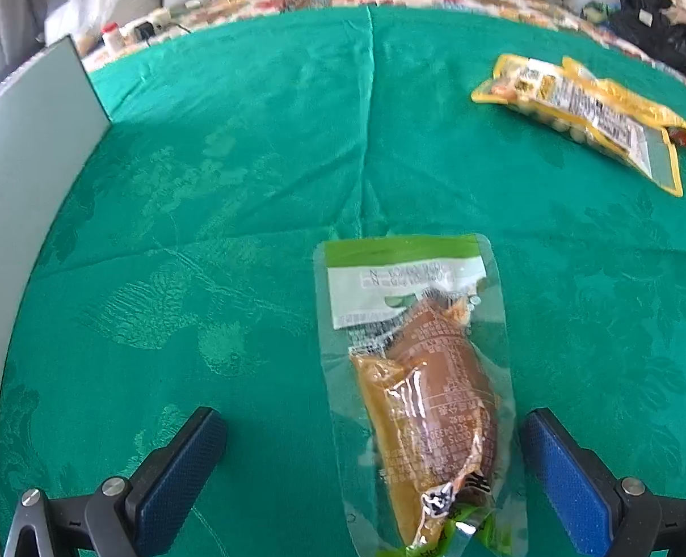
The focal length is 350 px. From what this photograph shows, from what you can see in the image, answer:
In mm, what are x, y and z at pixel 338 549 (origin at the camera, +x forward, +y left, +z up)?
(86, 3, -85)

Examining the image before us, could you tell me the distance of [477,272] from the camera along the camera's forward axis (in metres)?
0.132

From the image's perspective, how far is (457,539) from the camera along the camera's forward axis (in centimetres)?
7.0

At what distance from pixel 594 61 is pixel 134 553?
0.510m

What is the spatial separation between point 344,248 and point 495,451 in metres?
0.095

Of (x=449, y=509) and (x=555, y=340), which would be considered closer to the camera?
(x=449, y=509)

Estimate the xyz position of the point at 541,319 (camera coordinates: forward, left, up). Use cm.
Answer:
(12.0, -7.7, -1.5)

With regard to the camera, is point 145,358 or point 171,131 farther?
point 171,131

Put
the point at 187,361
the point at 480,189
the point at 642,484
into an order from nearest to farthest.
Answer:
the point at 642,484 → the point at 187,361 → the point at 480,189

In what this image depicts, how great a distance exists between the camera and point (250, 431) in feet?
0.355

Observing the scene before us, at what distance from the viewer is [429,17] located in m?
0.307

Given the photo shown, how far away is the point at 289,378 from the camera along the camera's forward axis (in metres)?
0.117

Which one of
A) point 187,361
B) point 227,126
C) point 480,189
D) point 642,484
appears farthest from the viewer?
point 227,126

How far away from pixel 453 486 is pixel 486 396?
28 mm

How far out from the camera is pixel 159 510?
62mm

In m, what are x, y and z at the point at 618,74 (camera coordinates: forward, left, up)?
(0.260, -0.311, 0.253)

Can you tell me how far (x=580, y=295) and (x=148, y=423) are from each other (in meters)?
0.183

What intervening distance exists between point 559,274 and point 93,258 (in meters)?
0.232

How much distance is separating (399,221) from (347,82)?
0.443ft

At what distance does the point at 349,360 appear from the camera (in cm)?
11.9

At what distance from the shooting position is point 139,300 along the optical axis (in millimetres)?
140

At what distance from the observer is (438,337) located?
3.95 inches
